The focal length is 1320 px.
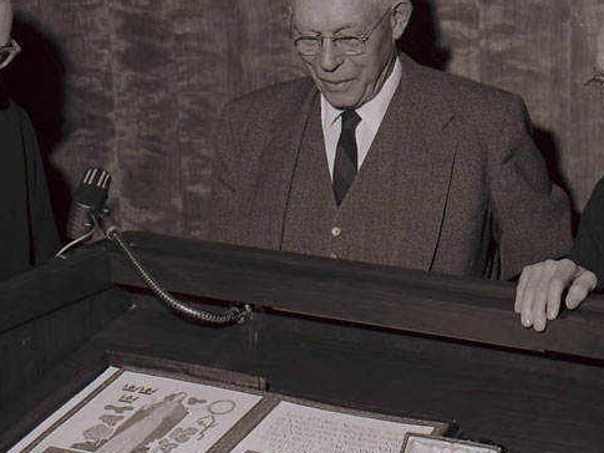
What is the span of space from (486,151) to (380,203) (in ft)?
1.02

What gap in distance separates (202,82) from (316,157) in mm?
1307

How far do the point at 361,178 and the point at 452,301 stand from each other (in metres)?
1.01

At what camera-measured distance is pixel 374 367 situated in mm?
2437

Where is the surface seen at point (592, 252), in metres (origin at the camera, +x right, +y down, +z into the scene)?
(0.66, 0.06, 3.01)

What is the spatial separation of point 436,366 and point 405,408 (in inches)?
7.0

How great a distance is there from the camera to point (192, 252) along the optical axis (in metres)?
2.65

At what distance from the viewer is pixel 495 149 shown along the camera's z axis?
11.0ft

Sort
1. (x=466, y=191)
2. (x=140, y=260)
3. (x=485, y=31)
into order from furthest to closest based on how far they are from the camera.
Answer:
(x=485, y=31)
(x=466, y=191)
(x=140, y=260)

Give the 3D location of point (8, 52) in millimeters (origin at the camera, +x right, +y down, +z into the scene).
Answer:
(-704, -416, 3146)

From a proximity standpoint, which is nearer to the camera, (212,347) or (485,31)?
(212,347)

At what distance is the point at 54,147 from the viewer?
4.91m

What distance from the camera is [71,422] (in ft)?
7.59

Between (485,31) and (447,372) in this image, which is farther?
(485,31)

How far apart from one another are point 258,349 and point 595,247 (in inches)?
35.2

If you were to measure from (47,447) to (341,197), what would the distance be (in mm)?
1299

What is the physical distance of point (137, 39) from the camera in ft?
15.3

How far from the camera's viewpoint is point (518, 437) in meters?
2.17

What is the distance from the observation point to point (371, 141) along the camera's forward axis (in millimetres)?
3357

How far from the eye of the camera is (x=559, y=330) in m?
2.25

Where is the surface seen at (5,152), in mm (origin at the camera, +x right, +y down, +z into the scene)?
(-771, -193, 3418)

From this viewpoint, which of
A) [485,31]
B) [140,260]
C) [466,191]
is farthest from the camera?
[485,31]
